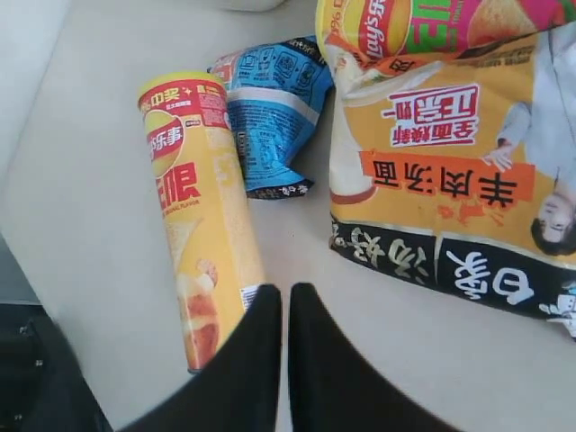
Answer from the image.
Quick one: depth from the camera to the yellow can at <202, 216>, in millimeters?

Approximately 305 millimeters.

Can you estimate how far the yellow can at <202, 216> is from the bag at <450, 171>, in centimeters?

Approximately 16.7 centimeters.

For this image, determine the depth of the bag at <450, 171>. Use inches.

8.3 inches.

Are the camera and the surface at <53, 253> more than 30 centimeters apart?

Yes

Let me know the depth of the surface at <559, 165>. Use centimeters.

About 17.6 centimeters from the camera.

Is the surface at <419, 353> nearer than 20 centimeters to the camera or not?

No

